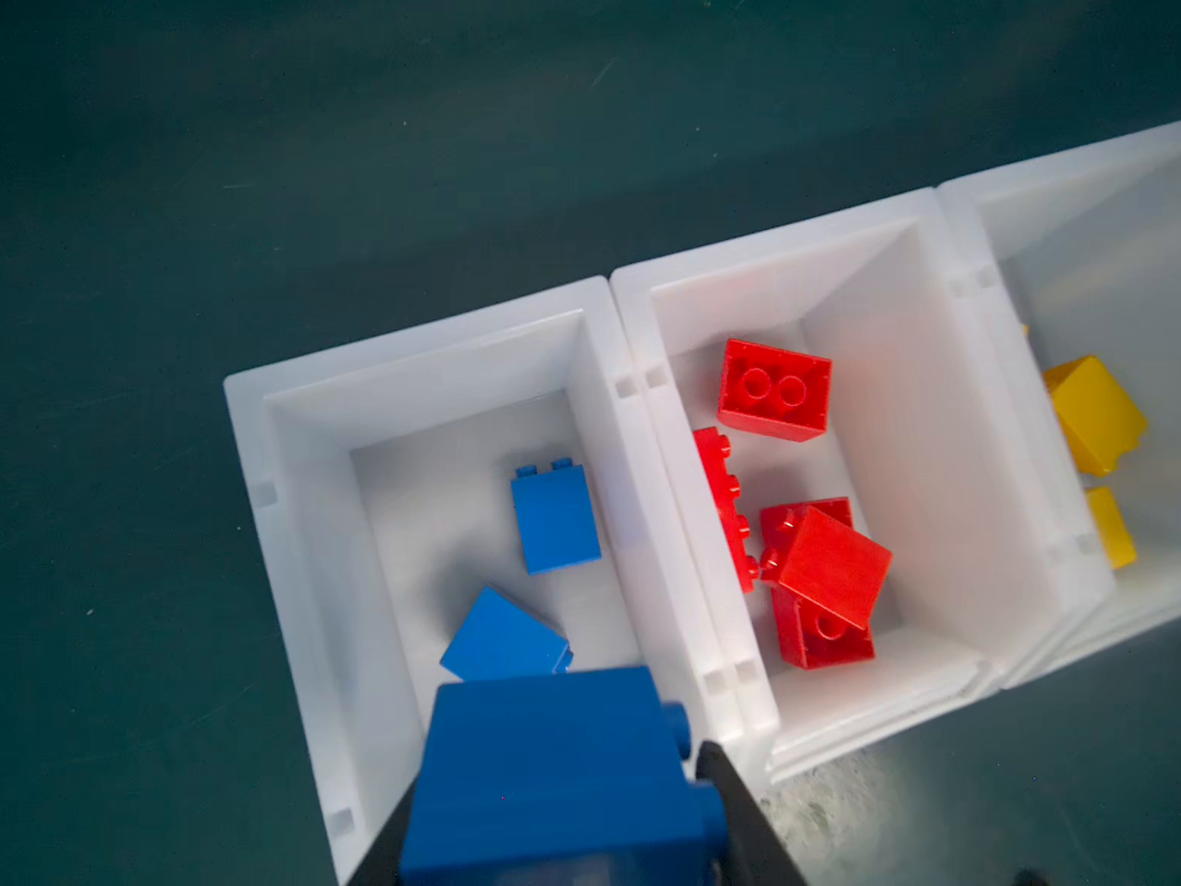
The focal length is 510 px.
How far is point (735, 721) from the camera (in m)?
0.153
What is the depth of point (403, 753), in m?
0.180
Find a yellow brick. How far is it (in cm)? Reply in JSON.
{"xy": [1104, 423], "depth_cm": 22.5}
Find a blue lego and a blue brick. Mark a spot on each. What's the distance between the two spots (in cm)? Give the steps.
Blue lego: at (550, 497), depth ≈ 21.6 cm
Blue brick: at (555, 795), depth ≈ 7.5 cm
Difference in the image plane ≈ 3.0 cm
Depth difference = 21.6 − 7.5 = 14.1 cm
Distance = √(difference in the image plane² + depth difference²) = √(3.0² + 14.1²) = 14.4 cm
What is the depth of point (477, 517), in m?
0.228
